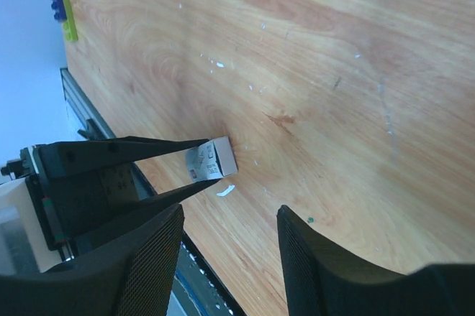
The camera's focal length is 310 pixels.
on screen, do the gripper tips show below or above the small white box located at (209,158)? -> Below
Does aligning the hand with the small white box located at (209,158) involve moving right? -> No
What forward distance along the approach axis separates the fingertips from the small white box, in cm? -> 8.7 centimeters
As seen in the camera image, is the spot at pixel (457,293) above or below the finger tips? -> Below
